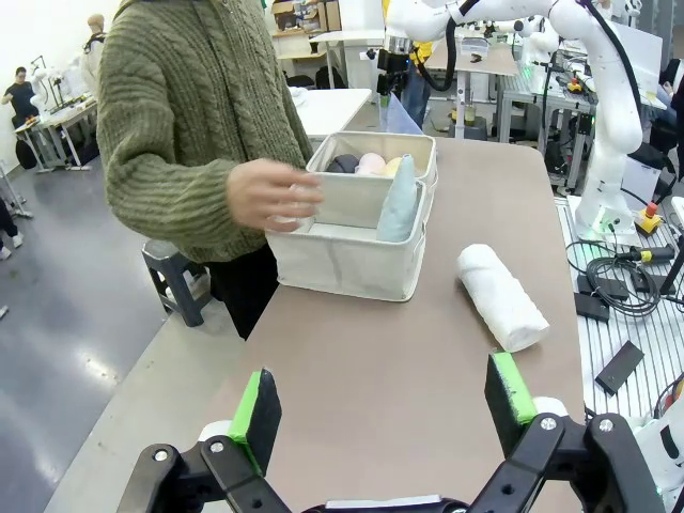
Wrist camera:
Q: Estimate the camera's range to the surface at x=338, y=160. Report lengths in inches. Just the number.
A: 38.6
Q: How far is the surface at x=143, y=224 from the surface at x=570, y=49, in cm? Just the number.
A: 361.2
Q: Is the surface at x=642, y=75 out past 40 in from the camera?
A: Yep.
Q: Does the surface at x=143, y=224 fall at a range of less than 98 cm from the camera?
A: Yep.
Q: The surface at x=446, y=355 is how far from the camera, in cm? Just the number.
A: 63.7
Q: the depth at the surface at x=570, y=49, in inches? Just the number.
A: 101.4
